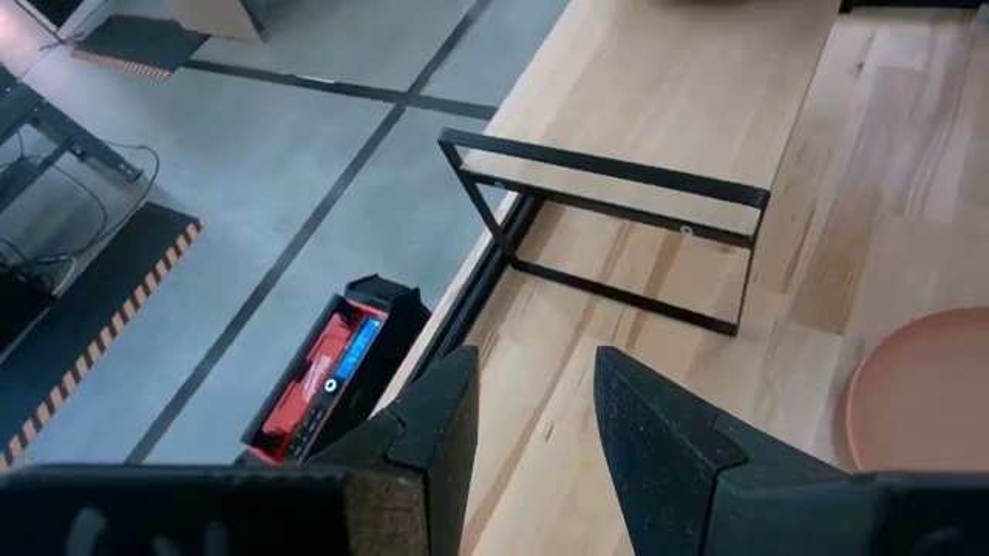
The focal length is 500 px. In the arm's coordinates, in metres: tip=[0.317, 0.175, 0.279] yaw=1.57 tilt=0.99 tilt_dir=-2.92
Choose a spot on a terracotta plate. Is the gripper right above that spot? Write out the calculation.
Terracotta plate: at (918, 391)
Going straight down, the gripper lands at: (650, 542)
Gap right in the picture: about 0.189 m
Gap up in the picture: about 0.082 m
Picture right, in the arm's axes = (cos(yaw), sin(yaw)) = (cos(1.57), sin(1.57)) = (0.001, 1.000)
Picture up, in the arm's axes = (-sin(yaw), cos(yaw)) = (-1.000, 0.001)
Move = gap right * picture right + gap up * picture up = 0.189 * (0.001, 1.000) + 0.082 * (-1.000, 0.001) = (-0.082, 0.189) m
Goal = tip + move = (0.317, 0.175) + (-0.082, 0.189) = (0.235, 0.364) m
Distance to move = sqrt((-0.082)^2 + 0.189^2) = 0.206 m
Lined up (within 0.02 m)? 0.206 >= 0.02, so no
